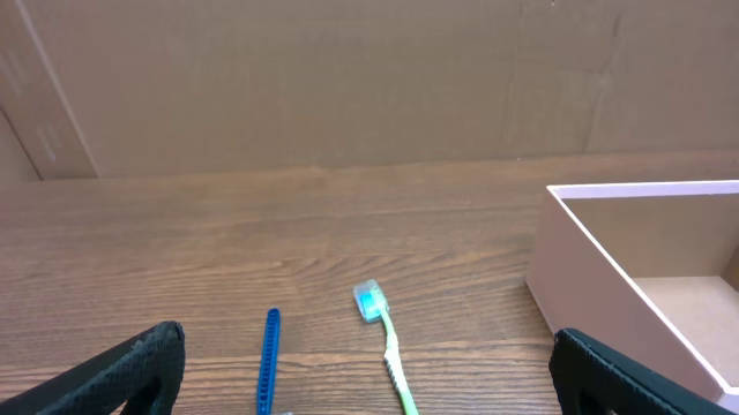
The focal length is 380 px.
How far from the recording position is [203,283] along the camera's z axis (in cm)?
37.4

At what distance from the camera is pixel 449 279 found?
36.6cm

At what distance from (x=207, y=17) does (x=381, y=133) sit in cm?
28.8

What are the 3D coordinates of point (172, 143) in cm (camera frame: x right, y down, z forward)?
(-31.2, -10.3, 58.8)

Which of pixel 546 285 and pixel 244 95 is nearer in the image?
pixel 546 285

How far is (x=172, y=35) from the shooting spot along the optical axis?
50.8 centimetres

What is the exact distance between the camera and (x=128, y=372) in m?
0.074

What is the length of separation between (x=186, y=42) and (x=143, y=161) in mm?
211

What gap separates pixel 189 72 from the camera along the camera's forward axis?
53.4cm

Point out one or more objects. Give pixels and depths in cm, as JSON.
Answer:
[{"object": "plain cardboard wall", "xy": [348, 81], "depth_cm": 54.7}]

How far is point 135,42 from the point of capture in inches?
20.14

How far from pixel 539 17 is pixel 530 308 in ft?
1.336

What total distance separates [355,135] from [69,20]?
41.3 centimetres

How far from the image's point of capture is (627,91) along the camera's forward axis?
0.571m

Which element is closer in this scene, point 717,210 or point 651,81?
point 717,210

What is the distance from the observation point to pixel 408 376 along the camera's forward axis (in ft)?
0.902

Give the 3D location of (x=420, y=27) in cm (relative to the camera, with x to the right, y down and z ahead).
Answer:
(6.9, -25.0, 51.3)

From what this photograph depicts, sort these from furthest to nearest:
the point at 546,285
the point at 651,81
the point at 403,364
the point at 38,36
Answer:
the point at 651,81 → the point at 38,36 → the point at 546,285 → the point at 403,364
